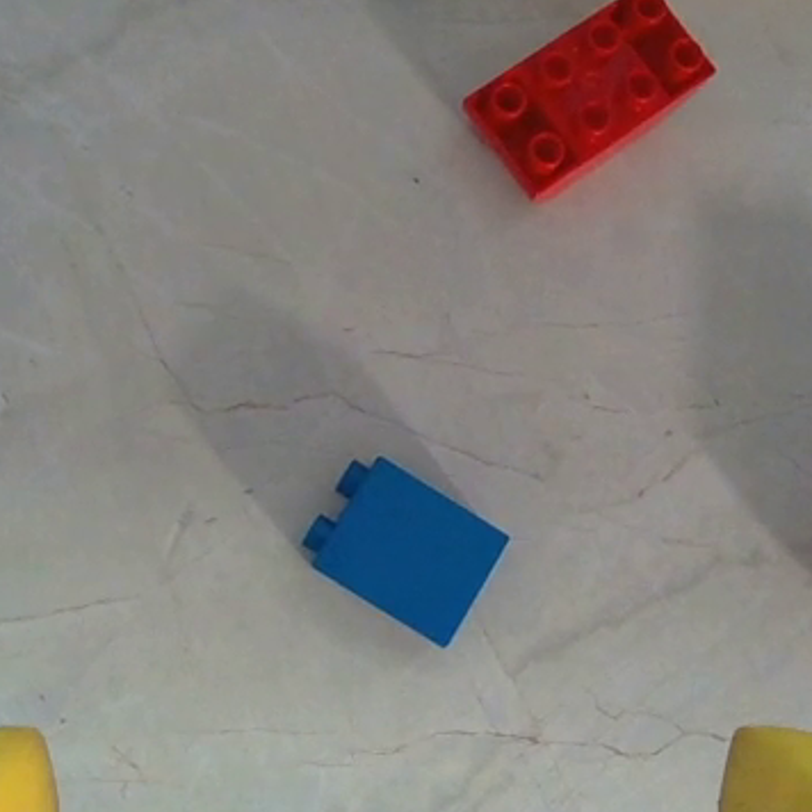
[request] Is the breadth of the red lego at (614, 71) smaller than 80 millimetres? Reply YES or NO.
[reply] YES.
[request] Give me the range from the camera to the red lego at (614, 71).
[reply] The red lego at (614, 71) sits about 23.4 centimetres away.
